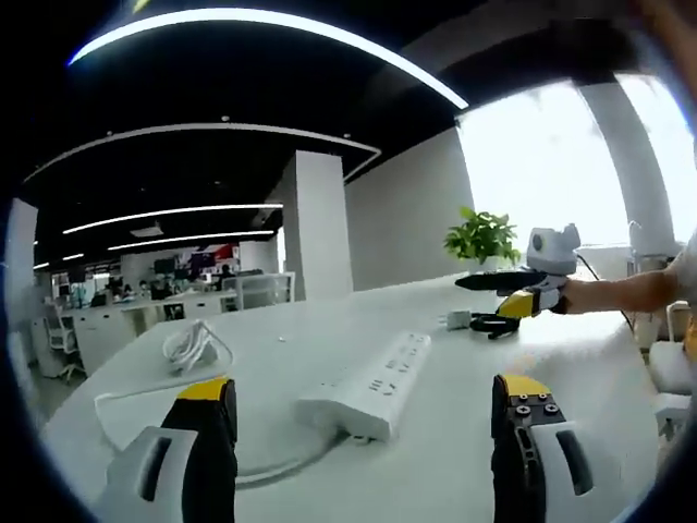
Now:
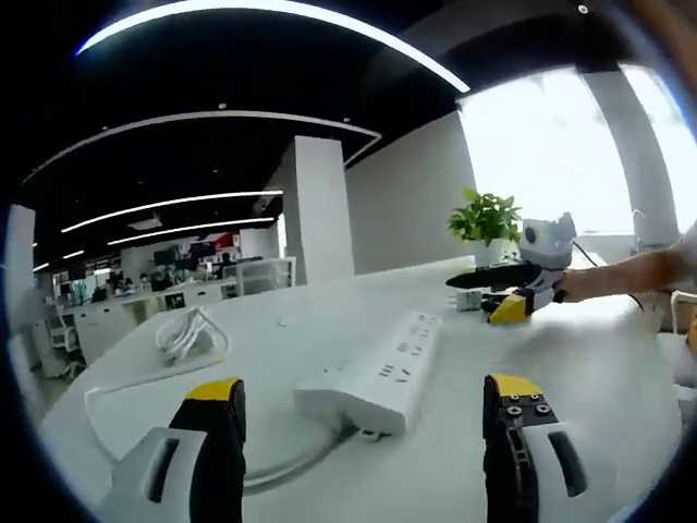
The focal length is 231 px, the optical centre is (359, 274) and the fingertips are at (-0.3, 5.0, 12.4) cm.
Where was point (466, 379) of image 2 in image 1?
[449, 393]
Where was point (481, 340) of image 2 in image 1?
[468, 357]
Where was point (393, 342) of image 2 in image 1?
[383, 360]
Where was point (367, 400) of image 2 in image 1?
[358, 409]
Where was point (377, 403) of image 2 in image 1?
[366, 412]
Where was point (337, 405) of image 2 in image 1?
[330, 413]
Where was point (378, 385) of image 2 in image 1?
[368, 397]
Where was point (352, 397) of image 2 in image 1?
[344, 406]
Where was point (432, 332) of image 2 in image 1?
[420, 351]
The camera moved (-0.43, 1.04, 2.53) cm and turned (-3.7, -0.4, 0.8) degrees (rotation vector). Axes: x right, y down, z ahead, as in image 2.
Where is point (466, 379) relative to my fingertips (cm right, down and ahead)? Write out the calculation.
Same point in image 1: (449, 393)
Lens distortion: too large to triangulate
Depth by eye ≈ 18.3 cm
Right of the camera ≈ 10.0 cm
Down from the camera ≈ 9.8 cm
From the fingertips = (right, down, depth) − fingertips = (10.0, 9.8, 18.3) − (-0.3, 5.0, 12.4) = (10.3, 4.8, 5.9) cm
Is that point where the fingertips would close? no
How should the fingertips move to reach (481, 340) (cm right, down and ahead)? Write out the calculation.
Same point in image 1: (468, 357)
Lens distortion: too large to triangulate
Depth by eye ≈ 25.7 cm
Right of the camera ≈ 15.7 cm
Down from the camera ≈ 8.4 cm
From the fingertips = (right, down, depth) − fingertips = (15.7, 8.4, 25.7) − (-0.3, 5.0, 12.4) = (16.0, 3.4, 13.3) cm
Is that point where the fingertips would close? no
